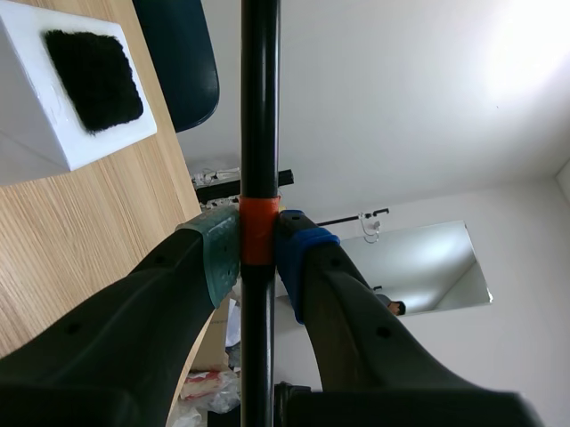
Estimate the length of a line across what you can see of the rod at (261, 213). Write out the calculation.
Actual span ≈ 1.3 cm
Edges: (239, 213), (277, 213)
Apparent span = 277 - 239 = 38 px
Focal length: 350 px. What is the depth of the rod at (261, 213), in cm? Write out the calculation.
Depth = focal length × actual span / apparent span = 350 × 1.3 / 38 = 12.0 cm
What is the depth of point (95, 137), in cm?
26.9
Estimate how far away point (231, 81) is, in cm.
159.3
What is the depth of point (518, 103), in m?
1.867
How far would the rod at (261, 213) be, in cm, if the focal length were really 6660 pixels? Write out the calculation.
Depth = focal length × actual span / apparent span = 6660 × 1.3 / 38 = 227.8 cm
